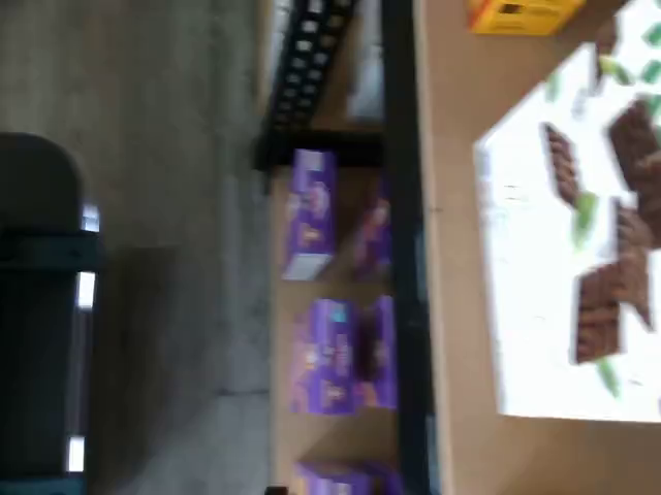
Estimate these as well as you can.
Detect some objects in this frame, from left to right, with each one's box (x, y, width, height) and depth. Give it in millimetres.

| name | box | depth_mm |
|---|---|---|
| black perforated metal rail | [255, 0, 102, 174] | 663 |
| purple box | [283, 150, 54, 130] | 781 |
| purple box | [291, 299, 66, 117] | 741 |
| purple box | [353, 179, 38, 100] | 879 |
| purple box | [357, 296, 41, 112] | 791 |

